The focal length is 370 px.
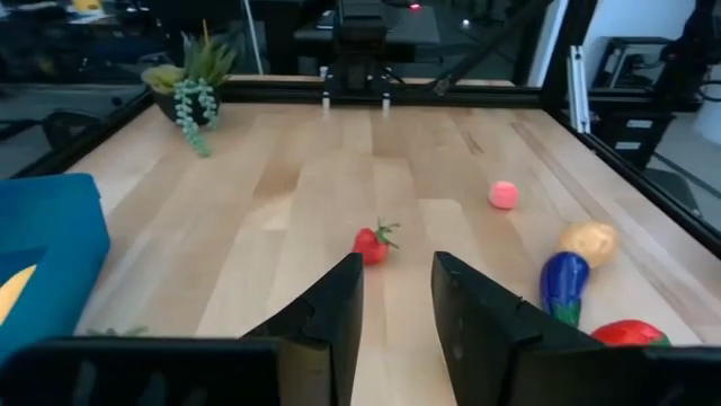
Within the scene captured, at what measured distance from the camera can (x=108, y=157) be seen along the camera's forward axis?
18.72 inches

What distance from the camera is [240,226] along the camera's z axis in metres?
0.368

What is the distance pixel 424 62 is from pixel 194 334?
2.678 feet

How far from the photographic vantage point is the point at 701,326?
282mm

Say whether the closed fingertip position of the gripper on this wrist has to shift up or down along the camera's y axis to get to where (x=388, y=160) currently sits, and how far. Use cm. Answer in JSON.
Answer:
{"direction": "up", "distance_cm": 8.1}

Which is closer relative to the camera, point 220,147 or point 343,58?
point 220,147

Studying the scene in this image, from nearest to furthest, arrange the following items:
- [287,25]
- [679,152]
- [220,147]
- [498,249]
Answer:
[498,249]
[220,147]
[287,25]
[679,152]

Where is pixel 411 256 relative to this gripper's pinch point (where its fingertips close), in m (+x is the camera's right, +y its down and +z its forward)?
(0.034, 0.027, 0.228)

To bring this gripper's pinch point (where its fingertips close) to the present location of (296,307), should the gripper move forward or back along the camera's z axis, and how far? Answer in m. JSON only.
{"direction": "back", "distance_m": 0.038}

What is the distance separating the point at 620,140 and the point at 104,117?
889mm

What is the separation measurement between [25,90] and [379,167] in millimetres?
3901

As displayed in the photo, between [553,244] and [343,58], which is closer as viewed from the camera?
[553,244]

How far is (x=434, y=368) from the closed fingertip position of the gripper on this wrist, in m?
0.168

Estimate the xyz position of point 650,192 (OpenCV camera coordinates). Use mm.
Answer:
(350, -17, 440)

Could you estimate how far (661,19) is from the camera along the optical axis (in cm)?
291.2

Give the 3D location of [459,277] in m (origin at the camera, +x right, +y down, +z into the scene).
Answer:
(0.022, 0.017, 0.085)

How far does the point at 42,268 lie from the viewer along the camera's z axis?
0.719ft

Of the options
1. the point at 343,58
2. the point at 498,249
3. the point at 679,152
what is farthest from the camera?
the point at 679,152

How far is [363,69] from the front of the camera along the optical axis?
2.099 feet

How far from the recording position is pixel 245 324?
27.0 cm

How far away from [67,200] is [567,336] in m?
0.390

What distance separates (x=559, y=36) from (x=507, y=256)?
476 millimetres

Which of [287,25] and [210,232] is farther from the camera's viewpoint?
[287,25]

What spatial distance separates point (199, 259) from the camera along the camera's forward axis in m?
0.326

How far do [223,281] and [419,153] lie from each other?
31.7 centimetres

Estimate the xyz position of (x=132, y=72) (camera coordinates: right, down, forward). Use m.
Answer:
(-1.791, -1.035, 2.793)

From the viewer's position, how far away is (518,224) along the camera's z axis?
1.254 ft
